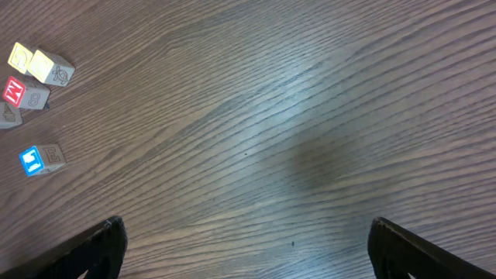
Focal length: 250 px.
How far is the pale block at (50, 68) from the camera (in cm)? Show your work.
Actual span ~ 3.9 cm
Edges: (43, 83), (57, 55)
Apparent span = sqrt((57 - 43)**2 + (83 - 55)**2) = 31 px
Distance = focal length * actual span / apparent span = 250 * 3.9 / 31 = 31.5 cm
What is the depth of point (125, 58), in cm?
30.8
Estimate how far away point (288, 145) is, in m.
0.272
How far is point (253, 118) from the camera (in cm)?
27.8
